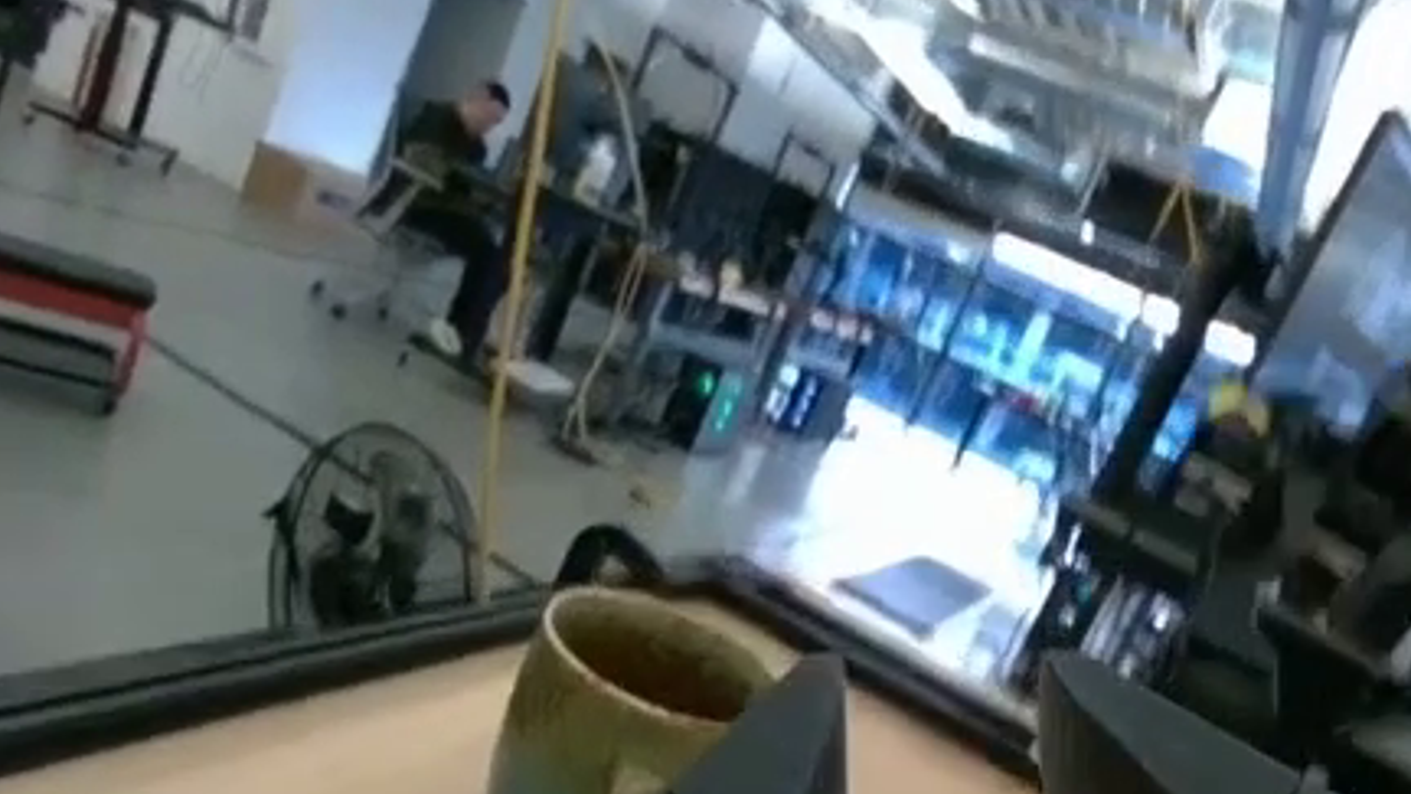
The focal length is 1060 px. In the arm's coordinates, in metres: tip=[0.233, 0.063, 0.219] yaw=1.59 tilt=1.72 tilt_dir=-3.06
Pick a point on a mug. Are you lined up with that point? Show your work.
Mug: pixel (622, 723)
Spot straight below the gripper: below the picture
Gap right in the picture ≈ -0.034 m
Gap up in the picture ≈ 0.236 m
Picture right, in the arm's axes = (cos(yaw), sin(yaw)) = (cos(1.59), sin(1.59)) = (-0.019, 1.000)
Picture up, in the arm's axes = (-sin(yaw), cos(yaw)) = (-1.000, -0.019)
Move = gap right · picture right + gap up · picture up = -0.034 · (-0.019, 1.000) + 0.236 · (-1.000, -0.019) = (-0.235, -0.038) m
New position = tip + move = (0.233, 0.063) + (-0.235, -0.038) = (-0.002, 0.025) m
Length of the move = √((-0.235)² + (-0.038)²) = 0.238 m
Lined up (within 0.02 m)? 0.238 ≥ 0.02, so no
